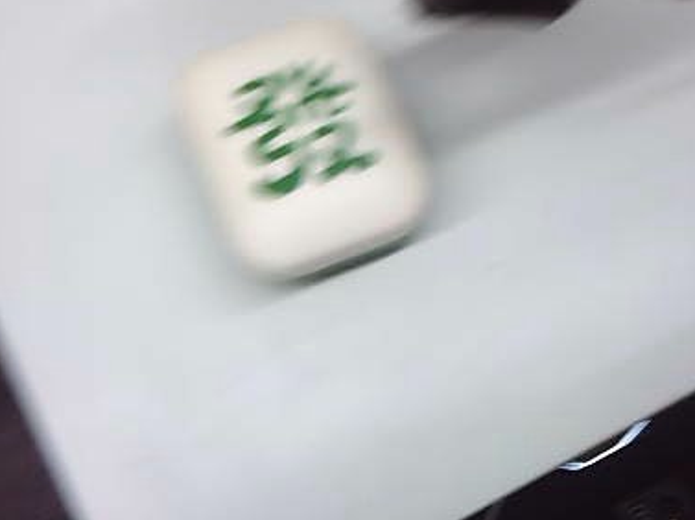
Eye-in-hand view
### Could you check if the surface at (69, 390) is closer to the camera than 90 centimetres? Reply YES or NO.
YES

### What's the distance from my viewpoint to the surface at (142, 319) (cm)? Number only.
38.0

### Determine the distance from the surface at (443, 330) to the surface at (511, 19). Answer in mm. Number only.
139

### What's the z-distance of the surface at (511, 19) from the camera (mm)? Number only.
324

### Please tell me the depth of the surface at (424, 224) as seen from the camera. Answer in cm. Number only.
38.6

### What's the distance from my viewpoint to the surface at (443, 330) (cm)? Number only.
37.6

